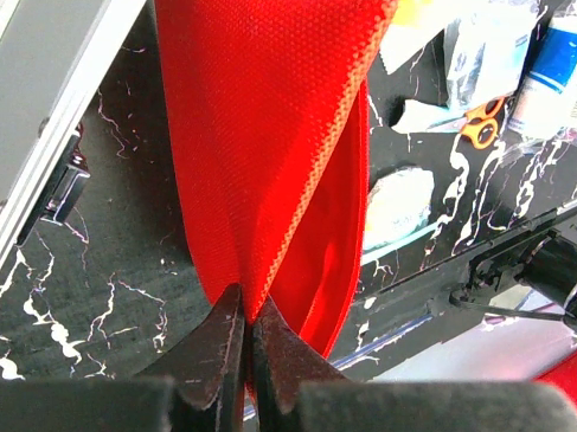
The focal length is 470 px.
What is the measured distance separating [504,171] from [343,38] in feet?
1.212

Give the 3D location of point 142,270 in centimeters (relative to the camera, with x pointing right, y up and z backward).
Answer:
(-8.4, -3.1, -26.1)

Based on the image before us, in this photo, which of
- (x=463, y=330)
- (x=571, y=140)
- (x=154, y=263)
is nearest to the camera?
(x=154, y=263)

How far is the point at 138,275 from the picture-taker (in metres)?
0.261

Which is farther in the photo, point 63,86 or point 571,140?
point 571,140

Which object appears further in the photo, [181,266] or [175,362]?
[181,266]

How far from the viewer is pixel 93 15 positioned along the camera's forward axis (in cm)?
9.4

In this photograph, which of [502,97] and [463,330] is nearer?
[502,97]

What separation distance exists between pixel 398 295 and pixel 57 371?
0.288 metres

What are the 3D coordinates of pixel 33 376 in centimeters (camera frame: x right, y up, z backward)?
(-14.8, -9.4, -25.5)

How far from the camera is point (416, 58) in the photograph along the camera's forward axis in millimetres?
295

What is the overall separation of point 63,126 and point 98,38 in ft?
0.061

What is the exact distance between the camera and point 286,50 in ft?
0.315

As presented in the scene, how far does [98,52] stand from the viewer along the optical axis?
0.088 meters

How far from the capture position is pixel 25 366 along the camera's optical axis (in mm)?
250

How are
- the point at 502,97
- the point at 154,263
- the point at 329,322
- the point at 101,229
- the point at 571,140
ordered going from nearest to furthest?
1. the point at 329,322
2. the point at 101,229
3. the point at 154,263
4. the point at 502,97
5. the point at 571,140

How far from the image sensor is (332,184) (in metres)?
0.155

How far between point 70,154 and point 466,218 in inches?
14.99

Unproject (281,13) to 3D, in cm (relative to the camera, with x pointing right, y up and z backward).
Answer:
(-0.2, 4.2, -9.8)

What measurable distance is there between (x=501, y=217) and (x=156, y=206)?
340mm

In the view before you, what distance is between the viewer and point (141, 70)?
8.20 inches

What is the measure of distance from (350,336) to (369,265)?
81 millimetres

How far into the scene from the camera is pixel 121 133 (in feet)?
0.711
